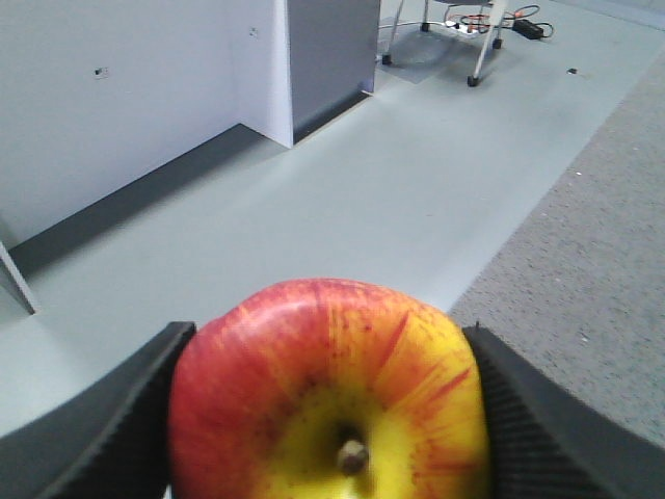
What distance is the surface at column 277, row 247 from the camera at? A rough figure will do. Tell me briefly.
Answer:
The depth is 1.8 m.
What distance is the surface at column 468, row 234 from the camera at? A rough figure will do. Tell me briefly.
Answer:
The depth is 1.8 m.
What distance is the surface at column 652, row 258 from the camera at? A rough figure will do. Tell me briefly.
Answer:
The depth is 0.6 m.
